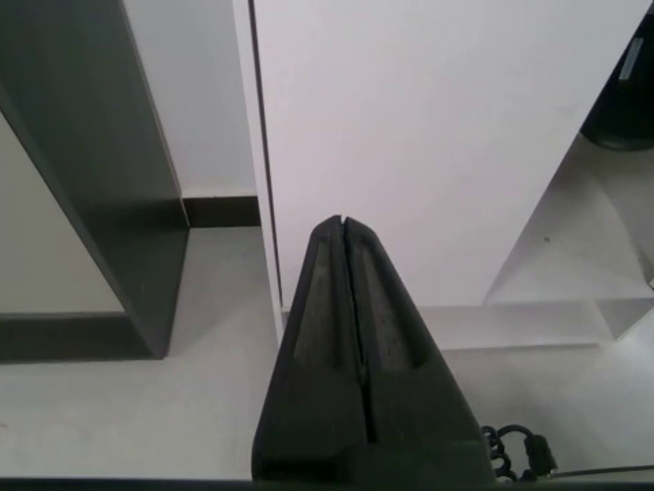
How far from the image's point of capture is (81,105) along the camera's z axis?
0.375 metres

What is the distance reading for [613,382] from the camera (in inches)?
22.47

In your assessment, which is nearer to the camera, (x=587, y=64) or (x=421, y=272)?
(x=587, y=64)

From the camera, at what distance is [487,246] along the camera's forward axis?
415mm

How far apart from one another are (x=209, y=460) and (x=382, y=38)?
1.522ft

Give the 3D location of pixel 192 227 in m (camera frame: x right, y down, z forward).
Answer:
(-0.220, -0.030, 0.714)

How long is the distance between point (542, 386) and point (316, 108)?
469mm

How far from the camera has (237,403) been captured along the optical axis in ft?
1.769

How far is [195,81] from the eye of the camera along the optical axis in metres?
0.536

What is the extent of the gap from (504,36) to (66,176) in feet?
1.102

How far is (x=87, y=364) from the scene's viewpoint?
0.561m

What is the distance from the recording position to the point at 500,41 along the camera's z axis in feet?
0.914

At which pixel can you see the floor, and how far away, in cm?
(76,408), 52.6 cm

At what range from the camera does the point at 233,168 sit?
63.7 cm

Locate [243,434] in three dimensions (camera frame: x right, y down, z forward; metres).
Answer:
(-0.100, 0.223, 0.516)

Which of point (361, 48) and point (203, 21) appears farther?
point (203, 21)

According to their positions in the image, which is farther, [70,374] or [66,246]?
[70,374]

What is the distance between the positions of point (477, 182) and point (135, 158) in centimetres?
36.5
